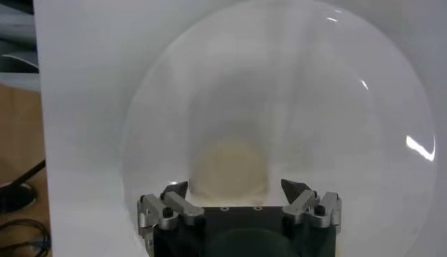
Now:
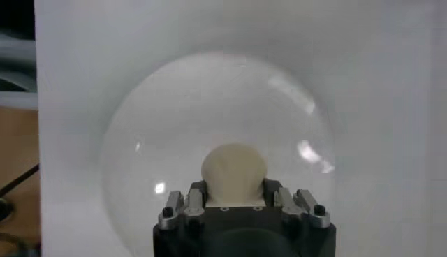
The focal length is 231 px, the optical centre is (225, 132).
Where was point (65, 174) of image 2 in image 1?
[74, 171]
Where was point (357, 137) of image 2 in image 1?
out of view
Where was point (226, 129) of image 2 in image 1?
[283, 112]
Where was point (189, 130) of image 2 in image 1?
[234, 113]
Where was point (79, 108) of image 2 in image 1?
[89, 84]
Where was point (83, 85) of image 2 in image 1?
[93, 53]
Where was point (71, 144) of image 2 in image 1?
[81, 132]
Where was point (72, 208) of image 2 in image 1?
[85, 213]
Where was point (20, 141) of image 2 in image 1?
[38, 127]
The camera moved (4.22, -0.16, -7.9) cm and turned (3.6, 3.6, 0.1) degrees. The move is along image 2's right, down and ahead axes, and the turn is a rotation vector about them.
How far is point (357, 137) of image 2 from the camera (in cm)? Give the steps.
In image 1: out of view, so can't triangulate
Depth by eye ≈ 34.7 cm
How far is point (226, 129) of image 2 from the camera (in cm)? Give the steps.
In image 1: (283, 112)
Lens distortion: small
With the camera's turn undone = (283, 112) rotated by (-3.6, -3.6, -0.1) degrees = (268, 127)
Disparity in x = 268 − 226 = 42 px
Pixels from centre = 268 − 225 = 43 px
Depth = (focal length × move right − pixels from centre × move ahead) ÷ disparity = (231 × 4.22 − 43 × (-7.9)) ÷ 42 = (974.82 − (-339.7)) ÷ 42 = 1314.52 ÷ 42 = 31.3 cm
